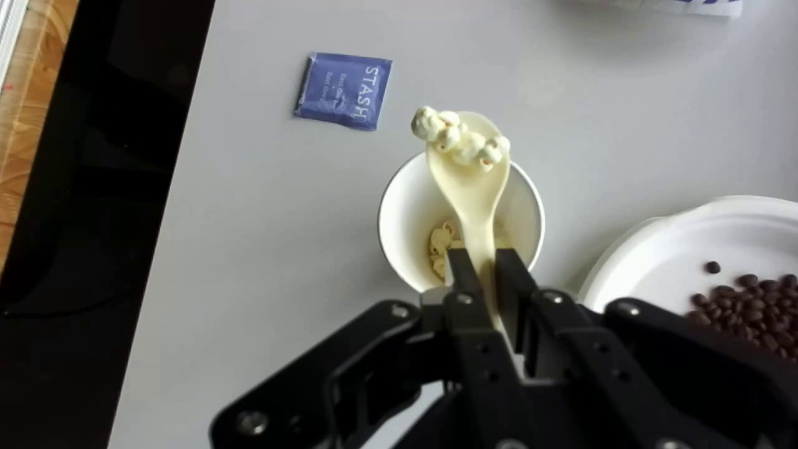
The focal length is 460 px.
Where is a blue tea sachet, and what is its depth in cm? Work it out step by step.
Pixel: (341, 95)
Edges: (304, 79), (383, 96)
Apparent span = √((383 - 304)² + (96 - 79)²) = 81 px
True span ≈ 7.4 cm
Distance from the camera = focal length × true span / apparent span = 460 × 7.4 / 81 = 42.0 cm
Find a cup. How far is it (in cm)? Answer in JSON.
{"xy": [414, 206], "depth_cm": 27.1}
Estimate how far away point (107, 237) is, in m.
1.259
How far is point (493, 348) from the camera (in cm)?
9.8
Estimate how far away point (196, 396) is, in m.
0.373
